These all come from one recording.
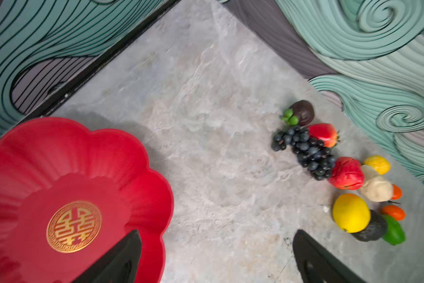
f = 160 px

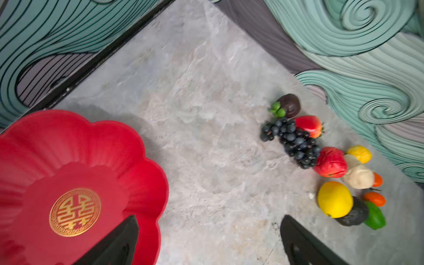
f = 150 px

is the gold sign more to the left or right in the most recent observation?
left
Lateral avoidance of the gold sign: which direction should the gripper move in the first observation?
right
